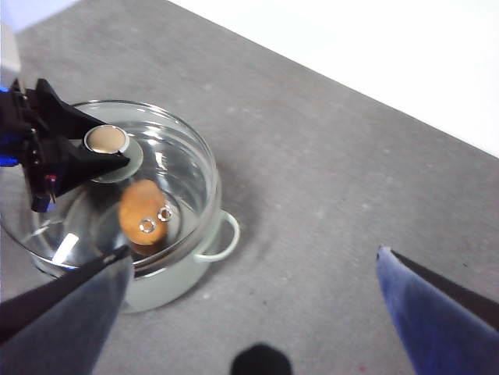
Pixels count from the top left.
Question: Is the pot at x=211, y=249 leftwards compared to the claw? (yes/no)
Answer: yes

Question: Report fingertip-to-lid at x=182, y=156 range.
Answer: about 38.6 cm

Question: Forward distance along the gripper's axis, fingertips to the orange-brown potato at x=139, y=211?
Answer: about 29.8 cm

Question: what sideways move puts the gripper in line with the orange-brown potato at x=139, y=211?
Answer: left by 14.9 cm

